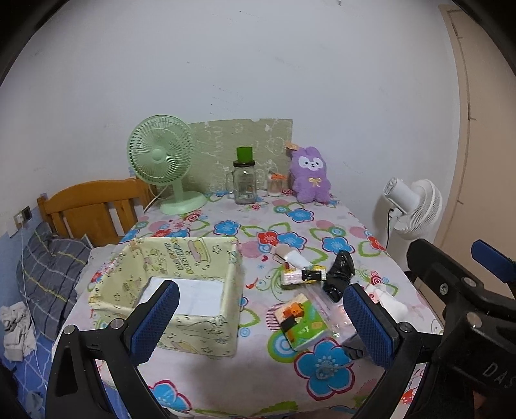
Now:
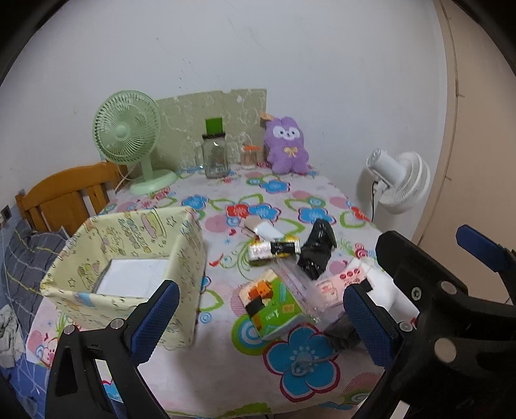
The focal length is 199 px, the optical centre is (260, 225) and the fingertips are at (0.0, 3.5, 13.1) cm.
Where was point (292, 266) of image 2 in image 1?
[318, 290]
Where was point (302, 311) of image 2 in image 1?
[327, 327]
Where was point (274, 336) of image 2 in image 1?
[303, 348]
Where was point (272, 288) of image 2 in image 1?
[303, 309]
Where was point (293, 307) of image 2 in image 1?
[321, 325]
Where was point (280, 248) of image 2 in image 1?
[309, 276]
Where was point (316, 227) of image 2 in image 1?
[339, 257]
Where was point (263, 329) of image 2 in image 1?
[296, 341]
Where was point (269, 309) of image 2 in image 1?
[300, 326]
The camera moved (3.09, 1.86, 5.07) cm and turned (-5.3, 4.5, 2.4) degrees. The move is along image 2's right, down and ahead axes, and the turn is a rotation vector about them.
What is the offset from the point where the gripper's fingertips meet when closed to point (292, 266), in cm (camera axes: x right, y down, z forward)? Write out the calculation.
In image 1: (318, 290)
Lens distortion: too large to triangulate
Depth ≈ 26.4 cm
Right of the camera ≈ 4.5 cm
Down from the camera ≈ 5.6 cm
Offset = (right, down, depth) - fingertips = (4.5, 5.6, 26.4) - (0.0, 3.5, 13.1) = (4.5, 2.1, 13.3) cm
Would the fingertips close on that exact spot? no
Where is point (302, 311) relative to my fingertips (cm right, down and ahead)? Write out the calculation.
In image 1: (327, 327)
Lens distortion: too large to triangulate
Depth ≈ 18.9 cm
Right of the camera ≈ 4.4 cm
Down from the camera ≈ 8.9 cm
Offset = (right, down, depth) - fingertips = (4.4, 8.9, 18.9) - (0.0, 3.5, 13.1) = (4.4, 5.4, 5.8) cm
Would the fingertips close on that exact spot? no
